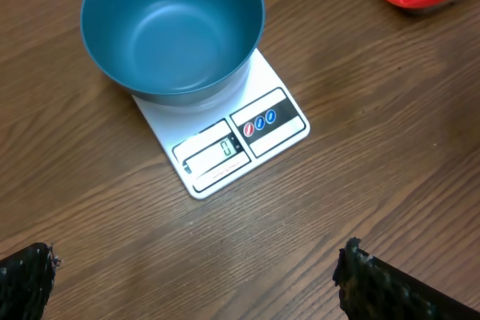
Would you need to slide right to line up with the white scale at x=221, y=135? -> yes
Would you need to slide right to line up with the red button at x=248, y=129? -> yes
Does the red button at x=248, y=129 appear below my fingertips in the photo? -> No.
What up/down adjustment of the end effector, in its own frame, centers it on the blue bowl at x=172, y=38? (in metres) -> You'd move 0.042 m up.
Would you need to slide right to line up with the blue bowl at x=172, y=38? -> no
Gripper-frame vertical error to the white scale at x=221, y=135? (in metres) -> Go 0.051 m down.
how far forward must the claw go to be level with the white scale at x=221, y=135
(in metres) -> That'd be 0.229 m.
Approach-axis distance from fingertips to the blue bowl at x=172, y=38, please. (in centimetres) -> Looks like 28.4 cm.
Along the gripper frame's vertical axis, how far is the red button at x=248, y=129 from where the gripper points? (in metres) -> The gripper should go 0.046 m down.
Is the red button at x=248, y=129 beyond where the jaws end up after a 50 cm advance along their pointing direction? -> no
